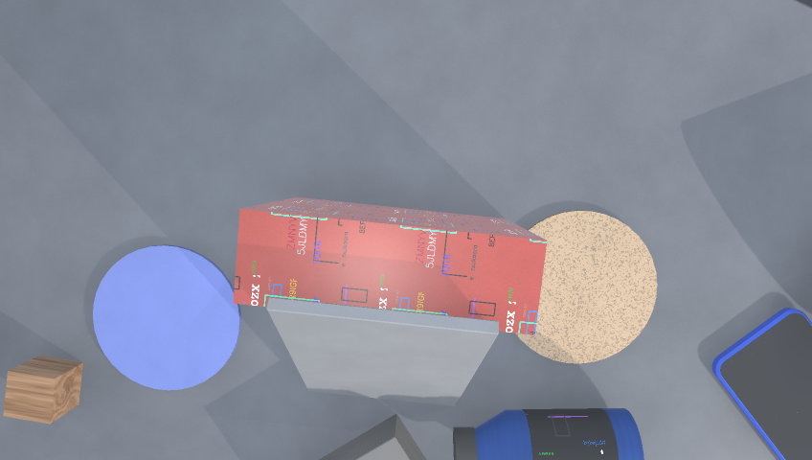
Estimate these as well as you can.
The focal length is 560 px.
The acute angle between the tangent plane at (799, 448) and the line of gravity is 90 deg.
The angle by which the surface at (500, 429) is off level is 67 deg.
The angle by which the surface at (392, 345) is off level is 56 deg.
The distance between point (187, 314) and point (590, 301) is 27 cm.
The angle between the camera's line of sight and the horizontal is 84 deg.
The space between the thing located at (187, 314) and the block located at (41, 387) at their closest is 2 cm.
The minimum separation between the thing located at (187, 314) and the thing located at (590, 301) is 18 cm.
